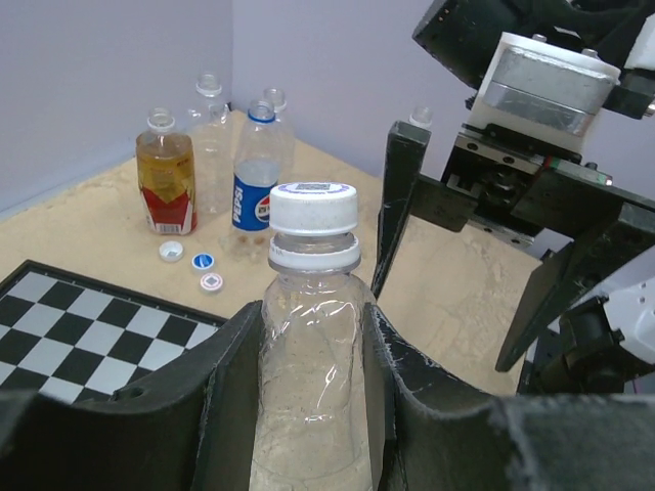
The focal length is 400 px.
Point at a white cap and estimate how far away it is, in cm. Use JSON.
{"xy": [305, 209], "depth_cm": 12.6}
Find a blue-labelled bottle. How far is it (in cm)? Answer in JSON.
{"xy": [260, 161], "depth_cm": 46.9}
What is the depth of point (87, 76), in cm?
58.8
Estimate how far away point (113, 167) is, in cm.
67.0
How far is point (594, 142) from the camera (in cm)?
59.8
